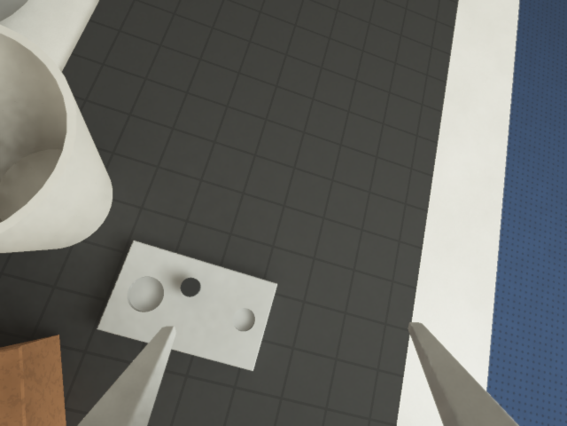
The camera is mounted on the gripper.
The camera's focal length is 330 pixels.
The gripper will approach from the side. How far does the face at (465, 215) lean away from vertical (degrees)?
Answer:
Approx. 90 degrees
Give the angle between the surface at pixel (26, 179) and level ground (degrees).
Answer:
Approx. 0 degrees
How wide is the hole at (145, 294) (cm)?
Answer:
Approx. 2 cm
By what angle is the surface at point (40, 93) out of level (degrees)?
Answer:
Approx. 81 degrees
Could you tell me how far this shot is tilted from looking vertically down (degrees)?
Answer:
Approx. 17 degrees
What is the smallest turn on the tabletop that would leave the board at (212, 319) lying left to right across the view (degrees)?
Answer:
Approx. 16 degrees
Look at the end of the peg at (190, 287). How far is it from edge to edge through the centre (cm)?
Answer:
Approx. 1 cm
